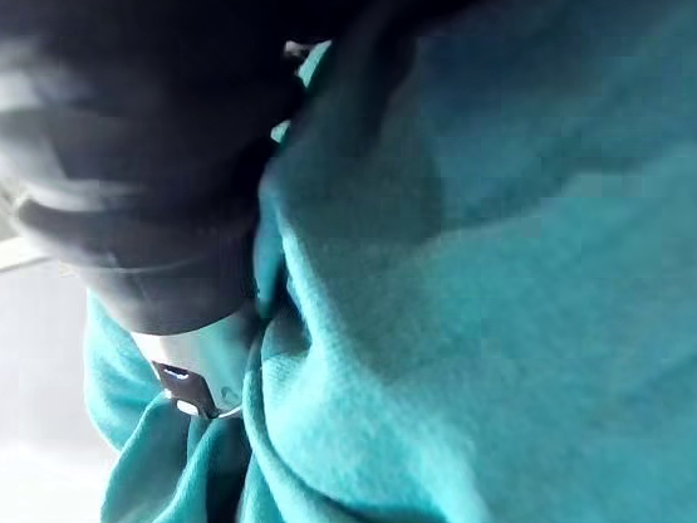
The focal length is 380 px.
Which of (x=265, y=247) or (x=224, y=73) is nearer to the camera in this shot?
(x=224, y=73)

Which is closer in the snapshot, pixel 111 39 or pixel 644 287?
pixel 111 39

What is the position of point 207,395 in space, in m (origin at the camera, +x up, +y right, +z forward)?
(-0.029, -0.031, 0.080)

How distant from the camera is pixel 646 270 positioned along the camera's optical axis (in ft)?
0.23

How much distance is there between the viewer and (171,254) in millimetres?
61

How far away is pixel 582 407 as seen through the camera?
6.3 centimetres

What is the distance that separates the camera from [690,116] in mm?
64

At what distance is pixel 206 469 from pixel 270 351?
3.3cm

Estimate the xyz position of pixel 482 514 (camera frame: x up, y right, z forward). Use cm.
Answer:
(-4.2, 2.2, 6.3)

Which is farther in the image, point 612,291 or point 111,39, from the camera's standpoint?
point 612,291

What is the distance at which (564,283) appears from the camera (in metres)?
0.07

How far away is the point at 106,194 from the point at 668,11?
0.08 meters

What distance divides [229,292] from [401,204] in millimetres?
33

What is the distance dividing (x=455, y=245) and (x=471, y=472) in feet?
0.12

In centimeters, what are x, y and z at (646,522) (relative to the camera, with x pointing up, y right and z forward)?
(-4.3, 4.9, 6.3)

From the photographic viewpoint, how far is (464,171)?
62 millimetres

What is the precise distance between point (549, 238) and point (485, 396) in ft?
0.09

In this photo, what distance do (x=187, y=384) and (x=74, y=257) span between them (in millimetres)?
33

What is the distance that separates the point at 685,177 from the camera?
6.9cm

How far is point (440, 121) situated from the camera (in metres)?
0.06

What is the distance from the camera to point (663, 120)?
6.5cm
